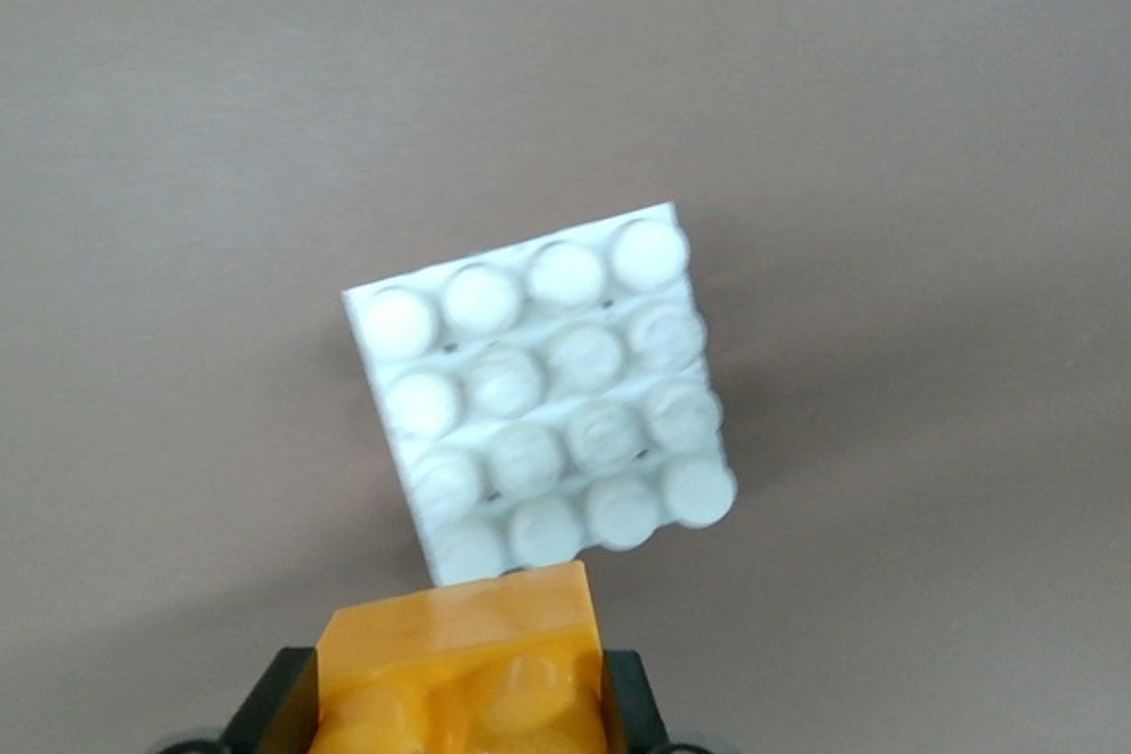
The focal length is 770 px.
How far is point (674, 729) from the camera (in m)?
0.354
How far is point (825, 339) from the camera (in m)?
0.319
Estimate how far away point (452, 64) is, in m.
0.278
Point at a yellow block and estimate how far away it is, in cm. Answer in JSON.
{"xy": [458, 689], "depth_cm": 14.7}
